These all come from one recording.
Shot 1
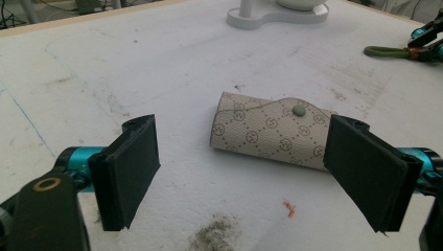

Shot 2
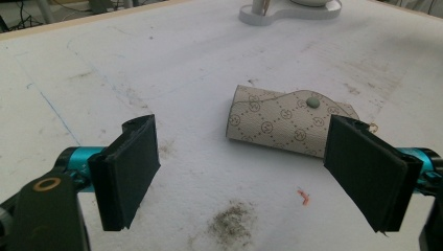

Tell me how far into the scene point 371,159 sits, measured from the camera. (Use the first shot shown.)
~7.6 centimeters
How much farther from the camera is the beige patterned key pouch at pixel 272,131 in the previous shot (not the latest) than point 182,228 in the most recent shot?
2.9 centimeters
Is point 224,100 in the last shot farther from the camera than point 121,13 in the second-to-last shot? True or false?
False
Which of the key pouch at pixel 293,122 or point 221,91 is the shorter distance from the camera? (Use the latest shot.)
The key pouch at pixel 293,122
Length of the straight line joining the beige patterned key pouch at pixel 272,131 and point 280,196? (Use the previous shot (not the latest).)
~4.5 centimeters
